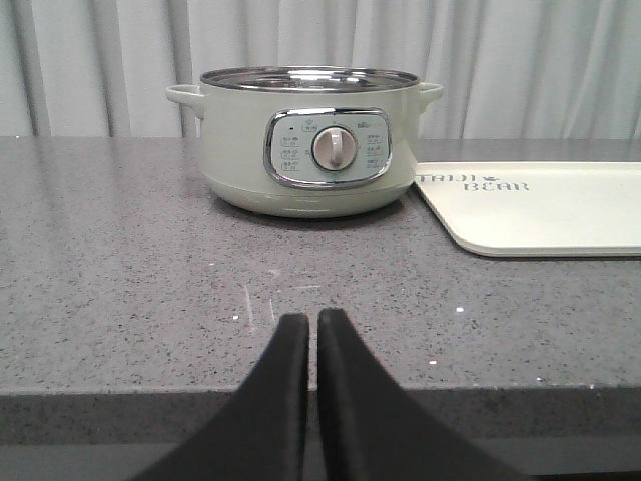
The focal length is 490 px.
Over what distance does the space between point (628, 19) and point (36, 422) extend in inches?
39.32

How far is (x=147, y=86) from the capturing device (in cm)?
84.1

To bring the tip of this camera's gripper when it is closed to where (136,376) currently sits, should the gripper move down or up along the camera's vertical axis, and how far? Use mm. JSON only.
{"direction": "down", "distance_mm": 62}

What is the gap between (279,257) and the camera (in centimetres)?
43.5

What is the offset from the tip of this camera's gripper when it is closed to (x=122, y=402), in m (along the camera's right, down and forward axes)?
(-0.105, 0.074, 0.162)

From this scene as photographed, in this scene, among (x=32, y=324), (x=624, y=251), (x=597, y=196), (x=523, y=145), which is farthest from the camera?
(x=523, y=145)

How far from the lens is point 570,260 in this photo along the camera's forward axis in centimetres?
43.6

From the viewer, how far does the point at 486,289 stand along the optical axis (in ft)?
1.27

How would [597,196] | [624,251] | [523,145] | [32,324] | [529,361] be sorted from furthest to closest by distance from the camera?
[523,145]
[597,196]
[624,251]
[32,324]
[529,361]

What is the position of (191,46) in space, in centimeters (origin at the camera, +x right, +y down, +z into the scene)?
(-19.1, -28.1, 81.3)

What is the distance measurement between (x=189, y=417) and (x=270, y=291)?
0.12 metres

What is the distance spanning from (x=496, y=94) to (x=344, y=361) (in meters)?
0.86

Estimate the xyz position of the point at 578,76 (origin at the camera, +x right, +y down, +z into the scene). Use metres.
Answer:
(0.463, -0.244, 0.858)

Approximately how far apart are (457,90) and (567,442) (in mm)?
678

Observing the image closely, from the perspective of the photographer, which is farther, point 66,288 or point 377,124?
point 377,124

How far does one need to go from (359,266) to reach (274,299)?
0.09 meters

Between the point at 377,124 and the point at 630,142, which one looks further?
the point at 630,142

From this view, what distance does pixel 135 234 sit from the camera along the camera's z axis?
0.48m

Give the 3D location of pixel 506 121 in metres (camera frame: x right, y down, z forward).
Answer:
(0.348, -0.171, 0.879)

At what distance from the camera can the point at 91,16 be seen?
0.81m

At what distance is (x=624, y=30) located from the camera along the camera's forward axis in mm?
845

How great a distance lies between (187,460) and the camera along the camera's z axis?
0.06 metres

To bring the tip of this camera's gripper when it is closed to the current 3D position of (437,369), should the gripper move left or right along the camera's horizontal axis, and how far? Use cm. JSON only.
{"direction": "right", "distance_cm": 7.7}

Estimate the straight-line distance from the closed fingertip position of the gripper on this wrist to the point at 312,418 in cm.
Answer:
18.2

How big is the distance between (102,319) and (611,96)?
91.6 cm

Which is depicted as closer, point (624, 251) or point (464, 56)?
point (624, 251)

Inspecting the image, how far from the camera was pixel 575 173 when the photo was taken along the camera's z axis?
660 mm
